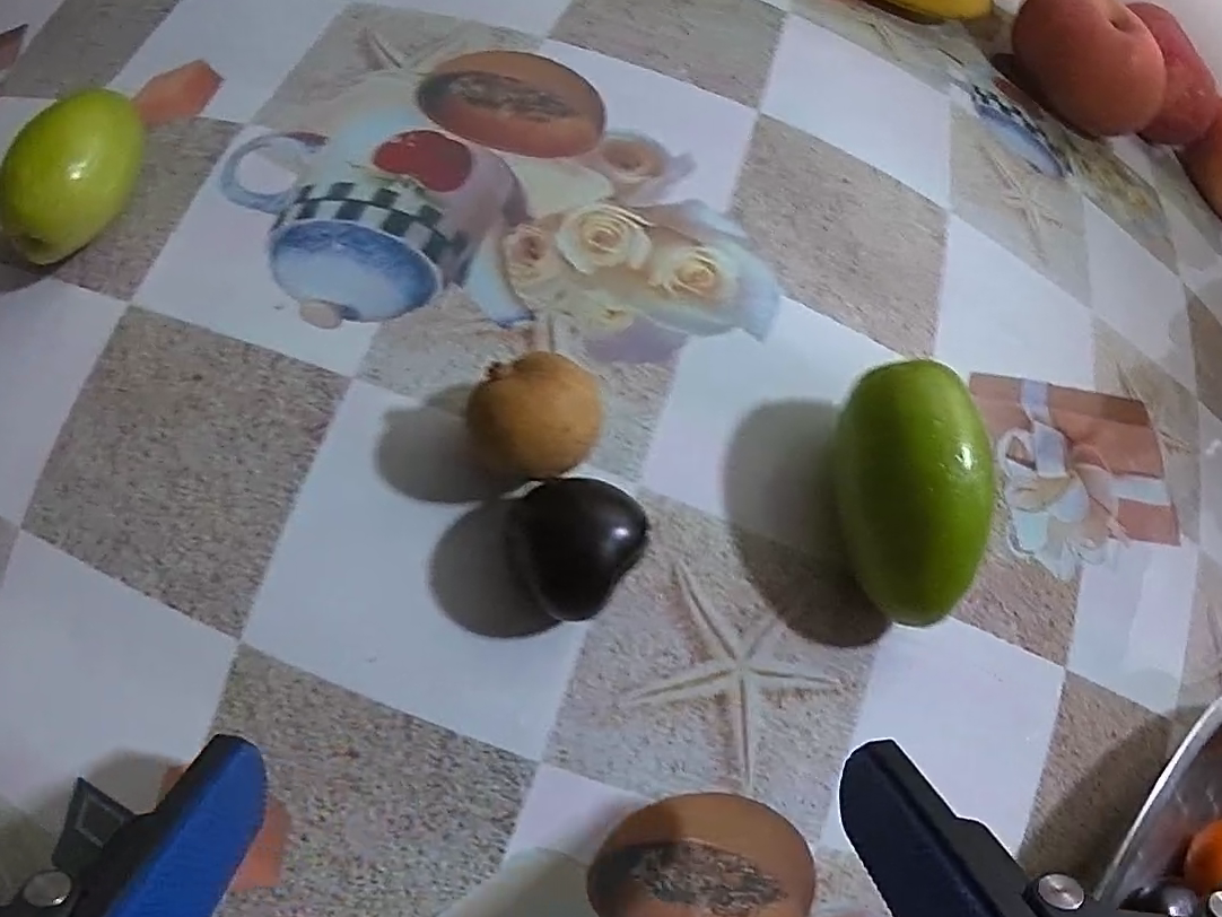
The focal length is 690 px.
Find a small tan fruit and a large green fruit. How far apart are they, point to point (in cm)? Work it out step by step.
Small tan fruit: pixel (532, 412), depth ≈ 12.6 cm
Large green fruit: pixel (915, 459), depth ≈ 12.2 cm
Offset across the image ≈ 7.5 cm
Depth offset = 12.6 − 12.2 = 0.4 cm
Straight-line distance = √(offset across the image² + depth offset²) = √(7.5² + 0.4²) = 7.5 cm
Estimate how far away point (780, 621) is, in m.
0.146
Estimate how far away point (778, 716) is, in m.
0.142
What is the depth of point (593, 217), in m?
0.159
